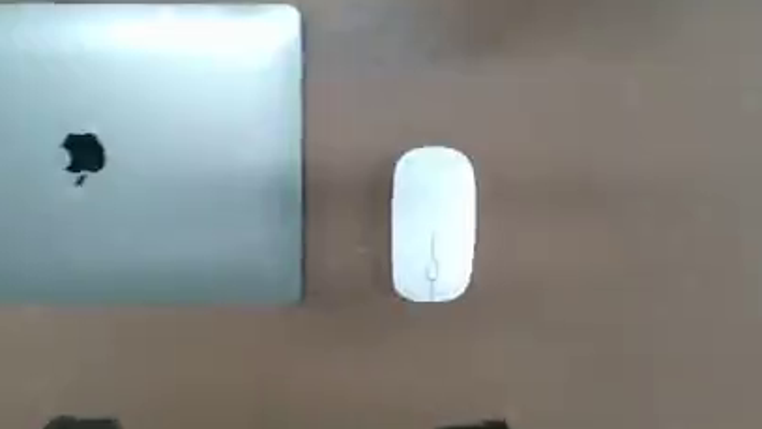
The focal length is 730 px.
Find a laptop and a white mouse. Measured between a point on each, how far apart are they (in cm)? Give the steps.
Laptop: at (75, 152), depth ≈ 51.0 cm
White mouse: at (433, 197), depth ≈ 50.8 cm
Offset across the image ≈ 25.4 cm
Depth offset = 51.0 − 50.8 = 0.2 cm
Total distance = √(offset across the image² + depth offset²) = √(25.4² + 0.2²) = 25.4 cm
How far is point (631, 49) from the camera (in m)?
0.501
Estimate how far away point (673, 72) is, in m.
0.503
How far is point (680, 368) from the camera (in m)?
0.545
